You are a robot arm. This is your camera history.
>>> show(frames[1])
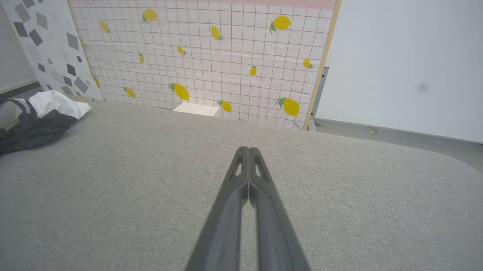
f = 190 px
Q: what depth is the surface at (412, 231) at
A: approx. 224 mm
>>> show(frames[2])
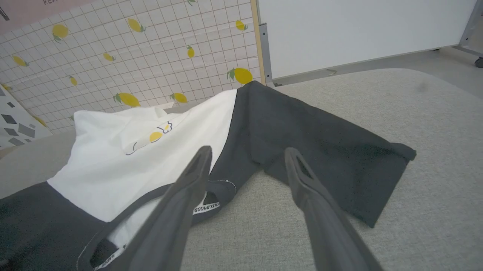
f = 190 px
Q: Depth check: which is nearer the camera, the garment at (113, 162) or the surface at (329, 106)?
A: the garment at (113, 162)
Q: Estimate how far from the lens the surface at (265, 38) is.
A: approx. 924 mm
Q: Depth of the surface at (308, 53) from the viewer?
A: approx. 1001 mm
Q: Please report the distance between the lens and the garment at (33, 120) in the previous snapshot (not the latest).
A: approx. 323 mm
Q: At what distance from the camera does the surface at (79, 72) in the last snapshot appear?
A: approx. 840 mm
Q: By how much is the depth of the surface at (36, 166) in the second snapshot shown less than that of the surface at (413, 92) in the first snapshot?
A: 547 mm
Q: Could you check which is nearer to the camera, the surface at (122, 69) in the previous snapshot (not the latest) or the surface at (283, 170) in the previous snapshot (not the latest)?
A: the surface at (283, 170) in the previous snapshot (not the latest)
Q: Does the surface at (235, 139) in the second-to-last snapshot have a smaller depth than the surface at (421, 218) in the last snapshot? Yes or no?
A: no
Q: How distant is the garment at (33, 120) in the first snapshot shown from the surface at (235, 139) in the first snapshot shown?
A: approx. 373 mm
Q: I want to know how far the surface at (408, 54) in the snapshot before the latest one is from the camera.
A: approx. 821 mm
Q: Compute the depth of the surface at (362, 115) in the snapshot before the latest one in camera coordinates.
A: approx. 1024 mm
